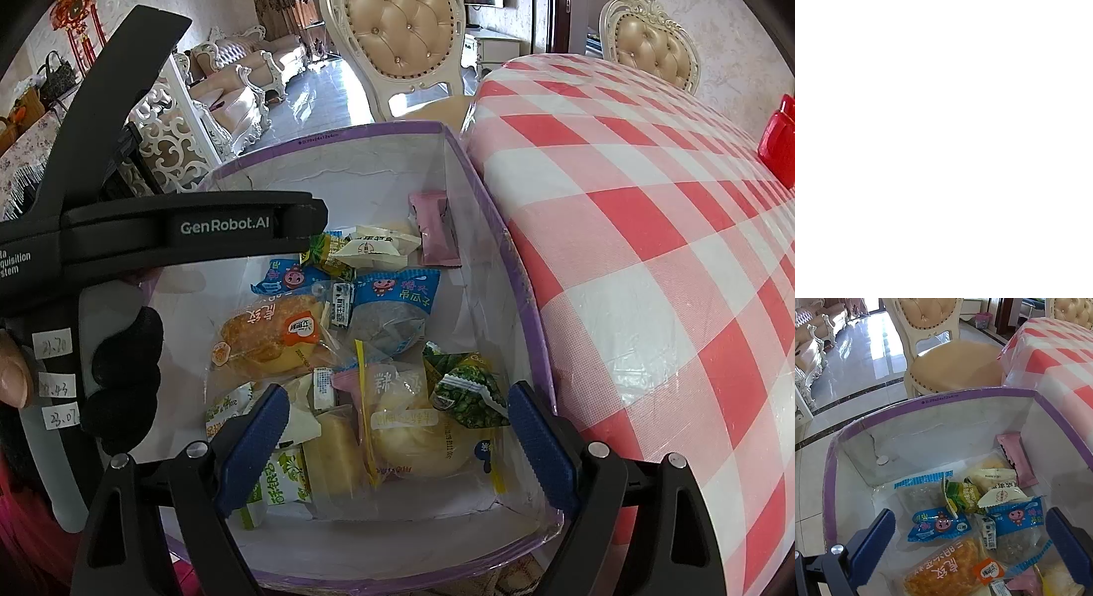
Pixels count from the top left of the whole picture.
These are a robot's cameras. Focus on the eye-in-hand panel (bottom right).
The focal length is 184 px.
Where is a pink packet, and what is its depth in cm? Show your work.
Pixel: (1016, 456)
Edges: (1007, 433), (1026, 487)
Apparent size = √((1026 − 1007)² + (487 − 433)²) = 57 px
Real size ≈ 8.6 cm
Distance = focal length × real size ÷ apparent size = 184 × 8.6 ÷ 57 = 27.8 cm
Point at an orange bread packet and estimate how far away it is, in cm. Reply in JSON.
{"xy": [941, 572], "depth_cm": 15.0}
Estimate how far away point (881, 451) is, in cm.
19.9
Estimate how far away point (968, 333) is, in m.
2.154
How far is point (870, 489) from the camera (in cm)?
22.7
